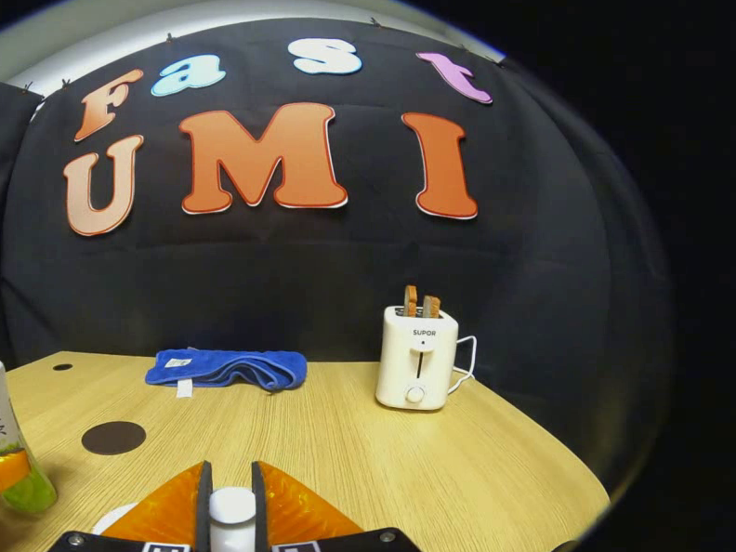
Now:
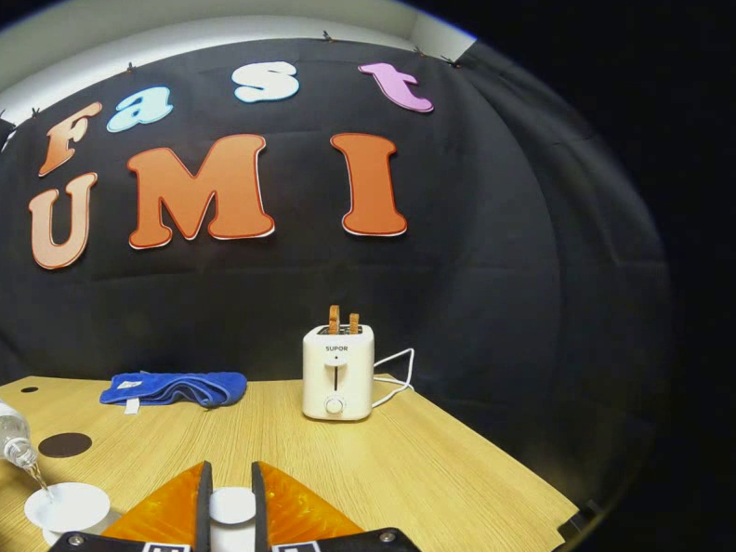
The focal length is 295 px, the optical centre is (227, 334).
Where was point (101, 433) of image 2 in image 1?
[156, 420]
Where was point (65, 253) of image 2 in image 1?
[106, 218]
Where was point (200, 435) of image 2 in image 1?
[271, 423]
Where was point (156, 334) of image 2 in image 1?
[210, 308]
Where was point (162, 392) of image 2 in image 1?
[218, 373]
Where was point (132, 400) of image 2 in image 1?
[184, 382]
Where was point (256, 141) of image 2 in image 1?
[325, 110]
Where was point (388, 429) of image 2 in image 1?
[464, 421]
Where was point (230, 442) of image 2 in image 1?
[307, 432]
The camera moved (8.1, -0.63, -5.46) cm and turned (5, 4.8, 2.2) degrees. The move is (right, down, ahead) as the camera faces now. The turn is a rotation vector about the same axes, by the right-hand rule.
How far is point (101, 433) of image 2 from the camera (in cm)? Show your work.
Same point in image 1: (156, 420)
Lens distortion: too large to triangulate
Depth by eye ≈ 46.5 cm
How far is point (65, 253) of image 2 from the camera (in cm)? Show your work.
Same point in image 1: (106, 218)
Lens distortion: too large to triangulate
Depth by eye ≈ 73.4 cm
